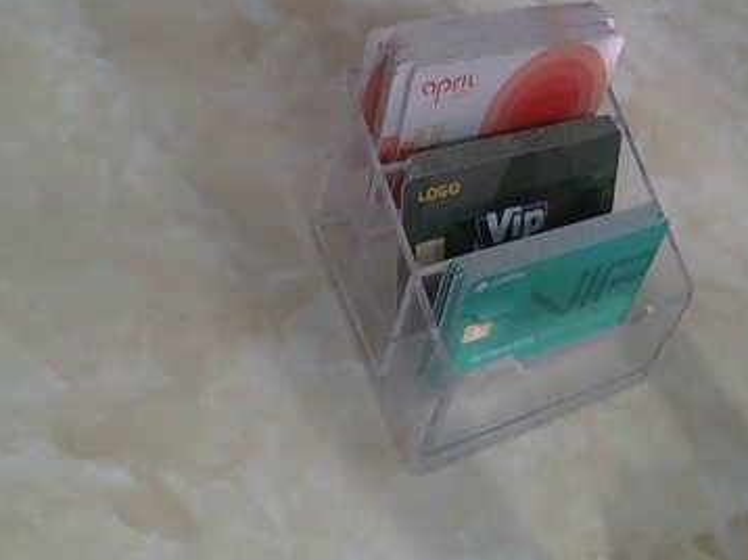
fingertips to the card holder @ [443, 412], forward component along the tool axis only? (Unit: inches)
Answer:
That'd be 4.9 inches.
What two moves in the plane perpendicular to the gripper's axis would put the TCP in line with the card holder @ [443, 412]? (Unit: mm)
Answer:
The alignment correction needed for the card holder @ [443, 412] in the end effector's frame is 26 millimetres to the right and 93 millimetres down.
